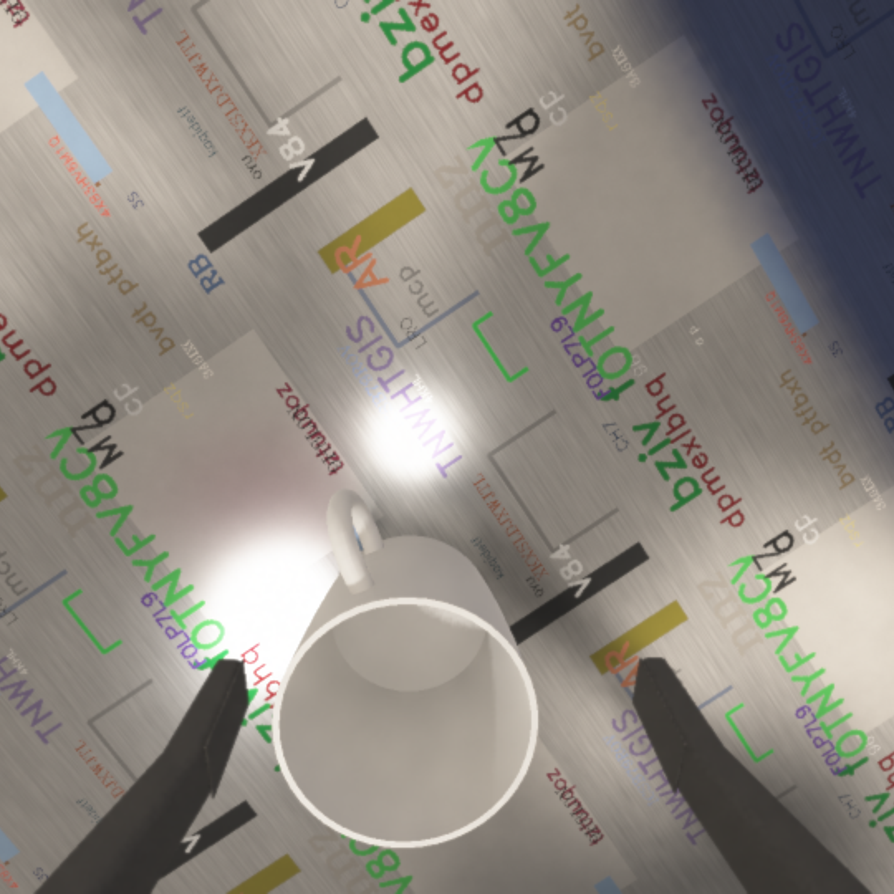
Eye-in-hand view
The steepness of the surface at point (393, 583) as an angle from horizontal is 89 deg.
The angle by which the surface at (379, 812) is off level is 89 deg.
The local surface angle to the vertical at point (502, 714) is 2 deg.
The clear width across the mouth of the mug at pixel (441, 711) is 9 cm.
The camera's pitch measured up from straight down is 7 deg.
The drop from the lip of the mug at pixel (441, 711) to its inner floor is 10 cm.
